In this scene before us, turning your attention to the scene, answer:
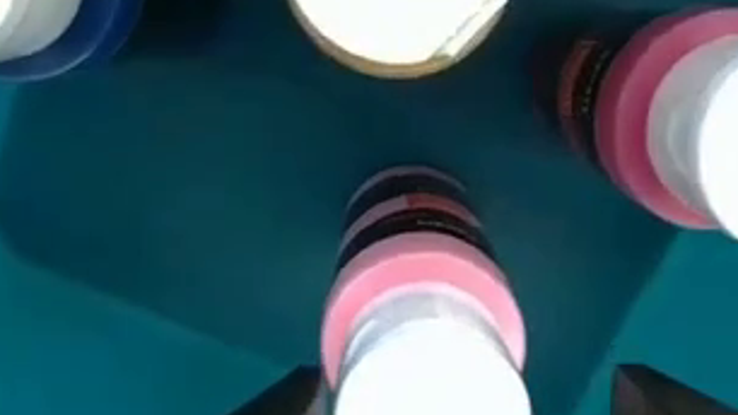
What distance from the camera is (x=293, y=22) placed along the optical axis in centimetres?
19.2

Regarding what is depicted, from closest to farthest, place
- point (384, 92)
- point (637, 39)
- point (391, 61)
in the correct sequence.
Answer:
1. point (391, 61)
2. point (637, 39)
3. point (384, 92)

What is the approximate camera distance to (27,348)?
0.600ft

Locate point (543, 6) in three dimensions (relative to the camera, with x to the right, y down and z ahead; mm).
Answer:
(42, -48, 189)

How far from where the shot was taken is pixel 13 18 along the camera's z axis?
9.7 centimetres

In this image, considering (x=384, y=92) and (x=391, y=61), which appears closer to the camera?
(x=391, y=61)

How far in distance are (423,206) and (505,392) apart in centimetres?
6.0

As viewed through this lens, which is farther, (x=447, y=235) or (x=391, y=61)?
(x=447, y=235)

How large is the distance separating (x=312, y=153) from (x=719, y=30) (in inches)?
4.24

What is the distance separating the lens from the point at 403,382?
10.1cm

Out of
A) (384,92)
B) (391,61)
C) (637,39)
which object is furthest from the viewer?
(384,92)

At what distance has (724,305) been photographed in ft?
0.569

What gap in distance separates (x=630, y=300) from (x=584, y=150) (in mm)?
77

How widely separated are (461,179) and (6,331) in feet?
0.375

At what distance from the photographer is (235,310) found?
210mm

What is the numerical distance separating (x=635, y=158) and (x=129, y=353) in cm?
13.5

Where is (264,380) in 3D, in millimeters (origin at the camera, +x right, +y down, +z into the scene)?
(-28, 46, 210)

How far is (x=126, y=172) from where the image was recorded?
20.2 cm

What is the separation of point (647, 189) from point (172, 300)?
0.134 m

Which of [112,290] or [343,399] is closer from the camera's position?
[343,399]

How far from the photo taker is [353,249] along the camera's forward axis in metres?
0.143

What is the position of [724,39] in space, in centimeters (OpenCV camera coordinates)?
(5.1, -2.4, 11.2)

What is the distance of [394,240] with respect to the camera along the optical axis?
5.29 inches
